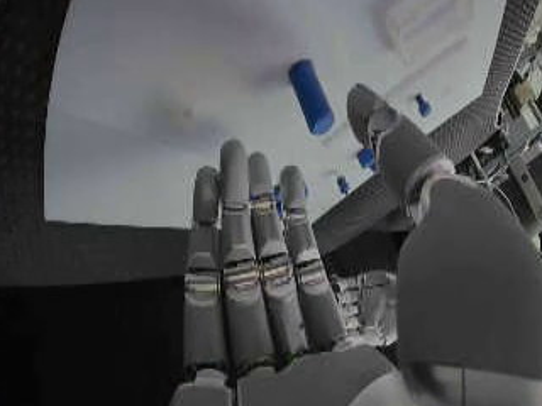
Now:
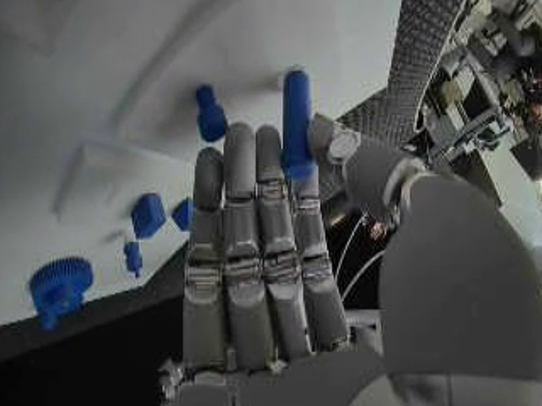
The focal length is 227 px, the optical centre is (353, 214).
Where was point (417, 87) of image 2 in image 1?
[498, 92]
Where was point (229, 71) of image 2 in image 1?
[426, 87]
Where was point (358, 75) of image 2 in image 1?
[468, 89]
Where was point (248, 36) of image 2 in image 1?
[437, 74]
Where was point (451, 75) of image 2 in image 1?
[523, 76]
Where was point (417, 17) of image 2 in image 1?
[499, 55]
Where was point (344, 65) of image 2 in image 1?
[464, 84]
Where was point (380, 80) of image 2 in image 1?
[478, 91]
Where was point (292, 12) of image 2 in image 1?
[452, 64]
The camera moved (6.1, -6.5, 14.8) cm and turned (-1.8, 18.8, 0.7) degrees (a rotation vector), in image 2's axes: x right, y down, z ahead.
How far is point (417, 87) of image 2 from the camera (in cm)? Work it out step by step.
In image 1: (498, 92)
Lens distortion: too large to triangulate
Estimated depth ≈ 28.8 cm
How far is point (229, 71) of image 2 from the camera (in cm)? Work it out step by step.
In image 1: (426, 87)
Lens distortion: too large to triangulate
Estimated depth ≈ 9.2 cm
